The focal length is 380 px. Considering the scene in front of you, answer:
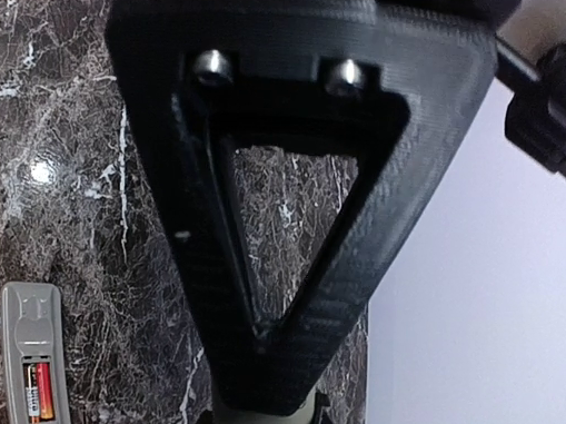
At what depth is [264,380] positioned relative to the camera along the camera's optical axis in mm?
65

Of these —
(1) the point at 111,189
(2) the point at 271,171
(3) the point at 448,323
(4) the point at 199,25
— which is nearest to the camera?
(4) the point at 199,25

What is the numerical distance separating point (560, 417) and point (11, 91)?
30.72 inches

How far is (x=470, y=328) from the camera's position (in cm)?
55.6

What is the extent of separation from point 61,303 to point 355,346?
18.41 inches

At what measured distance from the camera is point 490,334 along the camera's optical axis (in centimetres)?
53.2

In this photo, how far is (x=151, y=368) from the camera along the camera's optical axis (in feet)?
1.018

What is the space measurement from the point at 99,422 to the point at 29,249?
153 millimetres

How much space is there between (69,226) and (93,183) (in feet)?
0.159

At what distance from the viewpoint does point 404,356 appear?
0.611m

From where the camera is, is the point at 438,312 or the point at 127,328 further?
the point at 438,312

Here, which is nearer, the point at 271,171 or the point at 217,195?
the point at 217,195

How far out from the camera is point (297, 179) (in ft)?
1.891

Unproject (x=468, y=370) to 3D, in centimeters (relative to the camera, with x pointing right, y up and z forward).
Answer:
(30.4, -24.9, 52.9)

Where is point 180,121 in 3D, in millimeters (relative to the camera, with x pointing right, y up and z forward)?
(-16, 14, 56)

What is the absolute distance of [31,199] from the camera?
26.4cm

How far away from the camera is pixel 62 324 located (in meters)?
0.259

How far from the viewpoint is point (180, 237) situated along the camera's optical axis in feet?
0.203

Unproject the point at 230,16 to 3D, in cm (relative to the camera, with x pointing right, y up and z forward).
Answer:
(-0.7, 2.8, 5.0)

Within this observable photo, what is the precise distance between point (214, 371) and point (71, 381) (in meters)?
0.262

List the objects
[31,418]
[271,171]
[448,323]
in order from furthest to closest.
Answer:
[448,323] → [271,171] → [31,418]

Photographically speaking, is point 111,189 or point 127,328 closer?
point 127,328

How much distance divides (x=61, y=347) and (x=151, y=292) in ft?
0.355
